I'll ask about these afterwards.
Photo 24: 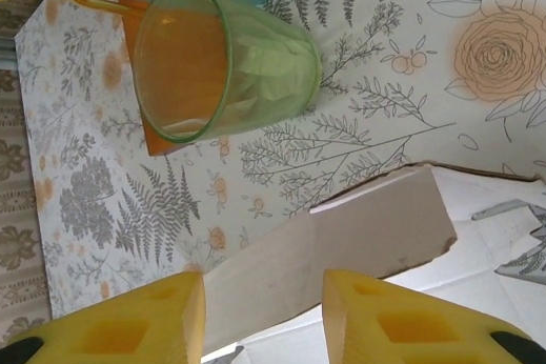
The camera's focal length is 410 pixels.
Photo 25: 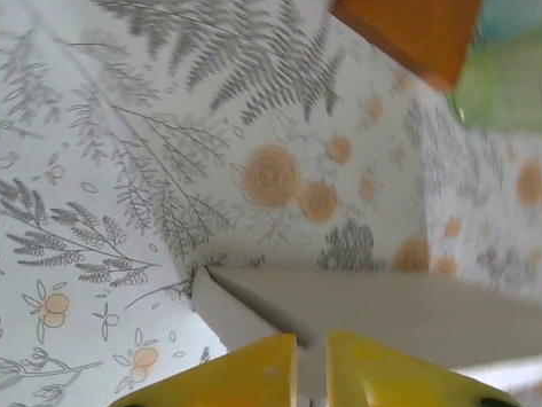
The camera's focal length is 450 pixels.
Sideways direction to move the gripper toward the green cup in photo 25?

right

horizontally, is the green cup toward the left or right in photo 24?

left

